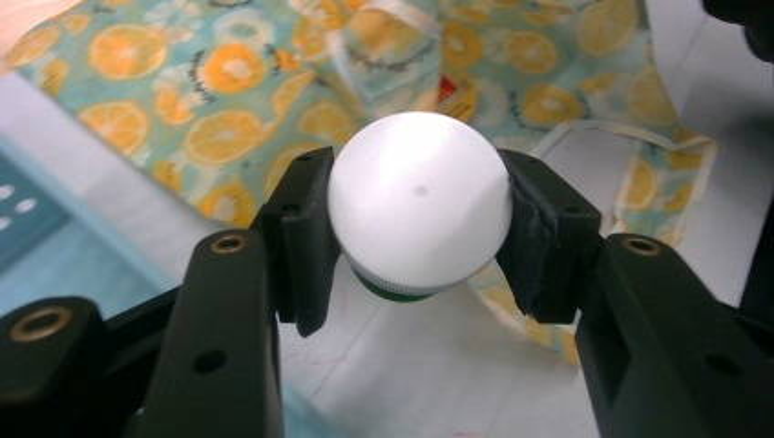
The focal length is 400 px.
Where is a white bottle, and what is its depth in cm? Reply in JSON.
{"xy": [417, 216], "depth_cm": 8.0}
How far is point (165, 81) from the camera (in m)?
0.281
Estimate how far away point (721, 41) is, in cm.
37.2
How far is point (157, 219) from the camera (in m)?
0.246
